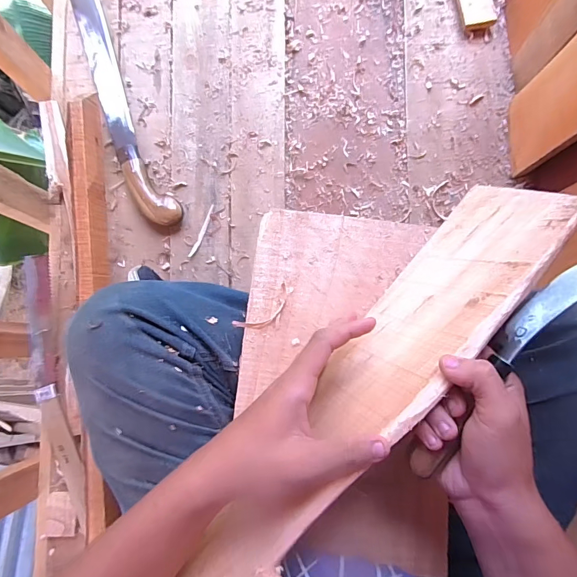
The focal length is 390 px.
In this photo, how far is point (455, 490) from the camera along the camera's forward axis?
10.69 inches

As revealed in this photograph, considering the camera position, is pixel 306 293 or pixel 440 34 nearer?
pixel 306 293

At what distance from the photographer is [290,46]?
2.068 ft

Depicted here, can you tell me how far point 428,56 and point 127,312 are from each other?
0.58m

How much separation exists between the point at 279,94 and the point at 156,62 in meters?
0.20

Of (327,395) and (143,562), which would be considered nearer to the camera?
(143,562)

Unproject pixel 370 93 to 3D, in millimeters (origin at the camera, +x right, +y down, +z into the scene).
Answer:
(125, -299, 618)

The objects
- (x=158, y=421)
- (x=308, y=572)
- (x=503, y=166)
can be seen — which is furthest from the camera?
(x=503, y=166)

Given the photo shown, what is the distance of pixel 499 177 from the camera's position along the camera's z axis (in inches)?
23.36

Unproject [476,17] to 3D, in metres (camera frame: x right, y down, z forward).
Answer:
(0.277, -0.399, 0.601)

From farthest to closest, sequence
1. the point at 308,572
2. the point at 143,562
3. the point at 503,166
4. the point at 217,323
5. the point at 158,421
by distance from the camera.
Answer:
the point at 503,166 > the point at 217,323 > the point at 158,421 > the point at 308,572 > the point at 143,562

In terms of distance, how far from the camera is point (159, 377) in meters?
0.35

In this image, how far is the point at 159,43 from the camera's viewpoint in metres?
0.64

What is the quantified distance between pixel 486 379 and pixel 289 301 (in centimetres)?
19.5

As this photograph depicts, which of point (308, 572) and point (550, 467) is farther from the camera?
point (550, 467)

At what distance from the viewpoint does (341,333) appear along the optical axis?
0.28 m

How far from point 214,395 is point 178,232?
31.1 cm

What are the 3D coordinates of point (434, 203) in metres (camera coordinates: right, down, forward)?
(0.215, -0.125, 0.591)

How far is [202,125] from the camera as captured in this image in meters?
0.62

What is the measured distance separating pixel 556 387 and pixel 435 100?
449 mm

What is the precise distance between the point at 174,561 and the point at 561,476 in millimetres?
362

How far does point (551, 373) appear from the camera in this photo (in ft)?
1.19

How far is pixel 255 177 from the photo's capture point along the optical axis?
0.61 m
